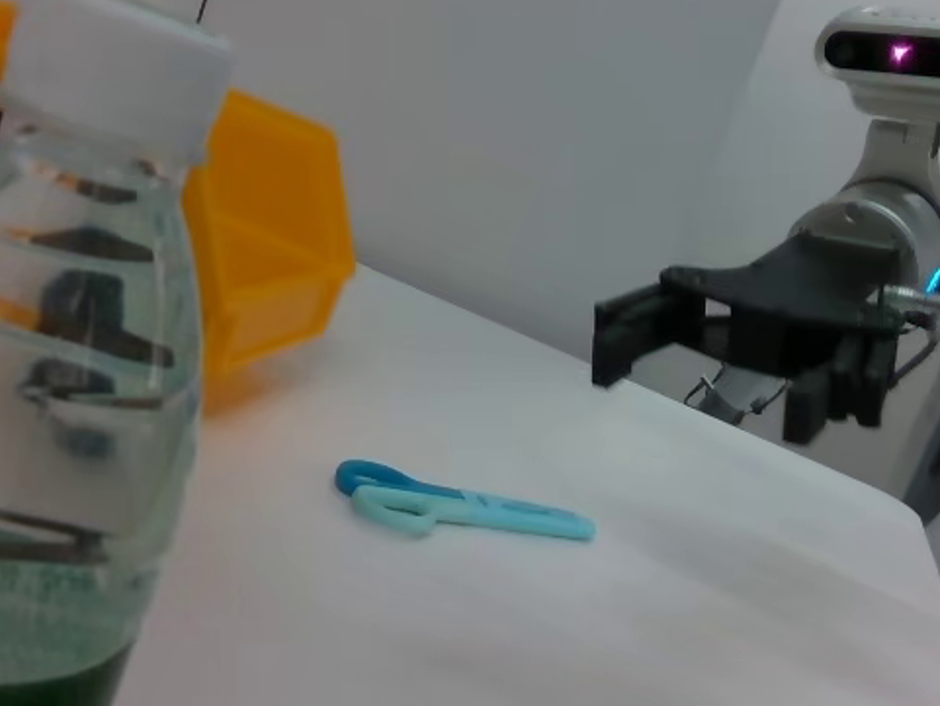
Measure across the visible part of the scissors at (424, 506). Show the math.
True size ≈ 10.0 cm
Edges: (334, 484), (556, 539)
Apparent size = √((556 − 334)² + (539 − 484)²) = 229 px
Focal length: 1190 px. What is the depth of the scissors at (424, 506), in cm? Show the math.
Distance = focal length × true size ÷ apparent size = 1190 × 10.0 ÷ 229 = 52.0 cm
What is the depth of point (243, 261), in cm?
58.3
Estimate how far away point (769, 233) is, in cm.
230.8
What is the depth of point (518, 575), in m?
0.46
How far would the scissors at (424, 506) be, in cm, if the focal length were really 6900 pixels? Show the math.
Distance = focal length × true size ÷ apparent size = 6900 × 10.0 ÷ 229 = 301.3 cm
